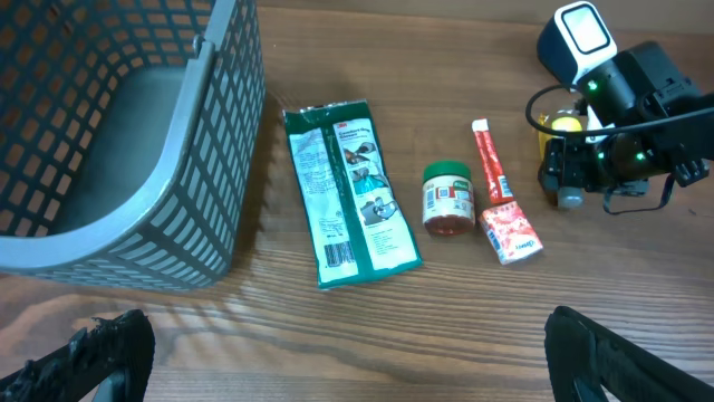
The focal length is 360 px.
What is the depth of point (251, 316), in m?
0.45
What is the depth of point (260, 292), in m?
0.47
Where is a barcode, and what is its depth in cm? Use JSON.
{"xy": [338, 251], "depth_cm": 47.4}
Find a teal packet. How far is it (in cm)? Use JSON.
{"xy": [360, 232], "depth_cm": 48.8}
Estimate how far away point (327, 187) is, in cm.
51.9
